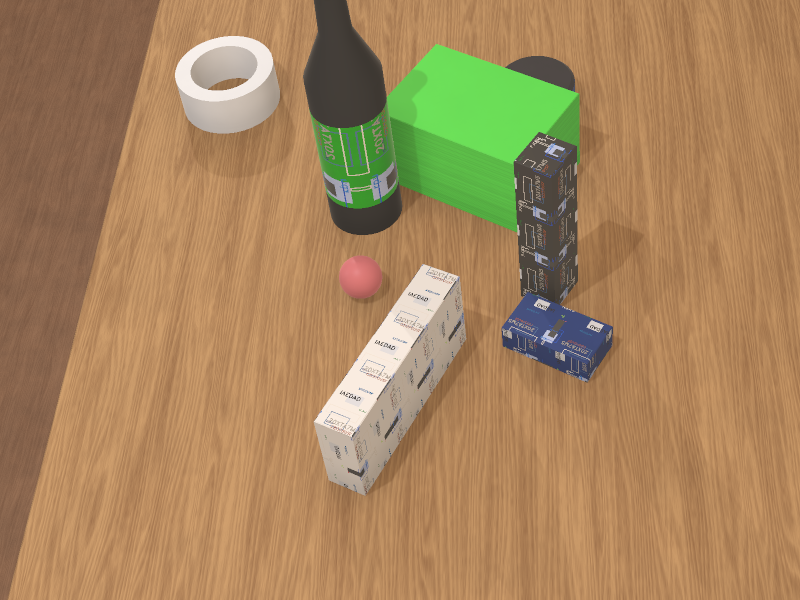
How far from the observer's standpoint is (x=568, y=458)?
123.2cm

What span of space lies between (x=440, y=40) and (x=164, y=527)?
0.69 meters

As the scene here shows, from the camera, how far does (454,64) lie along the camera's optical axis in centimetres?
144.2

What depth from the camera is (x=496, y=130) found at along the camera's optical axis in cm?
137.1

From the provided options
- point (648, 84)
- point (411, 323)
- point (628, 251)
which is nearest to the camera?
point (411, 323)

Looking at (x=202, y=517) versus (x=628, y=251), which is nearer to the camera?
(x=202, y=517)

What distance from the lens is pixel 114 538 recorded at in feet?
4.03

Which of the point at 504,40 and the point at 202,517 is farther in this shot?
the point at 504,40

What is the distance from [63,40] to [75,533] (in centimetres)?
216.5

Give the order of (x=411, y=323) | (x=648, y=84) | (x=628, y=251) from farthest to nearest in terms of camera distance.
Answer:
(x=648, y=84) → (x=628, y=251) → (x=411, y=323)

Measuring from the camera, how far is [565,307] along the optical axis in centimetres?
130.5

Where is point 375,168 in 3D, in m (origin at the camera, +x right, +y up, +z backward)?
(-0.024, 0.130, -1.368)

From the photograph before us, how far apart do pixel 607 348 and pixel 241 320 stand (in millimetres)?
361

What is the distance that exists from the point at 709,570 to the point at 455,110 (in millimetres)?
523

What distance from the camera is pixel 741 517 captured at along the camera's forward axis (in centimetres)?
117.6

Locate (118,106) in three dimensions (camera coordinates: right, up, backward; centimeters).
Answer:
(-61.2, 42.1, -301.6)

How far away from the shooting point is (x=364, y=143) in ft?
4.39

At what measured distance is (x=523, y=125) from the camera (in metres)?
1.37

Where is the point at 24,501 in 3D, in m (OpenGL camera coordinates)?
(-0.642, -0.345, -2.373)

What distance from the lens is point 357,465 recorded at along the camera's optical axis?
1192mm

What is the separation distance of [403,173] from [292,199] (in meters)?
0.12

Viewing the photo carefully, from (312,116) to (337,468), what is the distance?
347 millimetres
